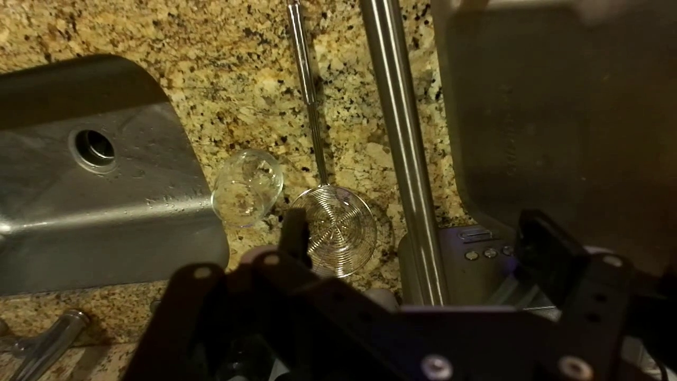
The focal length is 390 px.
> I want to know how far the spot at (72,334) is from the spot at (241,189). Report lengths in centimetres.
51.2
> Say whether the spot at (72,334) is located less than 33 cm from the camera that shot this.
no
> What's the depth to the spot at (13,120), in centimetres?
88.0
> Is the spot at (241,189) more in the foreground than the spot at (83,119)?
yes
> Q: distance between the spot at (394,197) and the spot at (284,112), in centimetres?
20.5
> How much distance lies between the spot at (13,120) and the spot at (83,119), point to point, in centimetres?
16.7
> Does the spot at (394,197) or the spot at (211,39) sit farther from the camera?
spot at (394,197)
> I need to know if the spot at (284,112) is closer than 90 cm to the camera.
yes
